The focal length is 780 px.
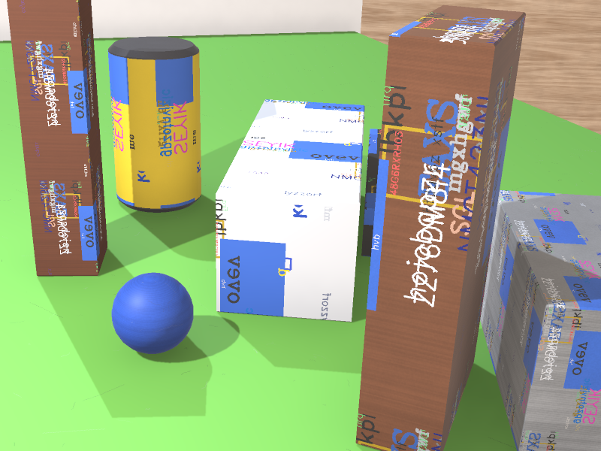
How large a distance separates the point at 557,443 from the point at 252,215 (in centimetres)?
19.4

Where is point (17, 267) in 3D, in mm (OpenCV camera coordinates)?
(-182, 27, 503)

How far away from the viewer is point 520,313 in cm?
36.4

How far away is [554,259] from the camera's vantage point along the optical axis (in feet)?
1.18

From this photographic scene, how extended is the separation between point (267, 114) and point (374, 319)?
0.28m

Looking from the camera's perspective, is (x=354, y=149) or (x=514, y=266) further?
(x=354, y=149)

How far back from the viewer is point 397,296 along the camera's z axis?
0.32 meters

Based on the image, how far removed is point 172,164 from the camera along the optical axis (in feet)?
1.90

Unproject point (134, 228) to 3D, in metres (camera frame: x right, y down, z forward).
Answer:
(-0.120, 0.002, 0.566)

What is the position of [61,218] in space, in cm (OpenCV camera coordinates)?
(-14.7, -0.4, 47.8)

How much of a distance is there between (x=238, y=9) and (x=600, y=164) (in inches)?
28.99

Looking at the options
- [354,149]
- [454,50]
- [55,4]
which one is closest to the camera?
[454,50]

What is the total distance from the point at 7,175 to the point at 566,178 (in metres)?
0.49

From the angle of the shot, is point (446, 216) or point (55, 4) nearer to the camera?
point (446, 216)

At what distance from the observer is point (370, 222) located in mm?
526

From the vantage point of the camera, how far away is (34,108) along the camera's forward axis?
1.475 ft

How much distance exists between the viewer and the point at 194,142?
589mm

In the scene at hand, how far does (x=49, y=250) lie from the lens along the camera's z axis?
486mm

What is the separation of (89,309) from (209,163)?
0.885ft

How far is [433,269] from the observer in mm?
309

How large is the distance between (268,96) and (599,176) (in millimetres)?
397

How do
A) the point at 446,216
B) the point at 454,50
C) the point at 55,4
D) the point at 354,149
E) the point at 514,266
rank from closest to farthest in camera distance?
the point at 454,50
the point at 446,216
the point at 514,266
the point at 55,4
the point at 354,149
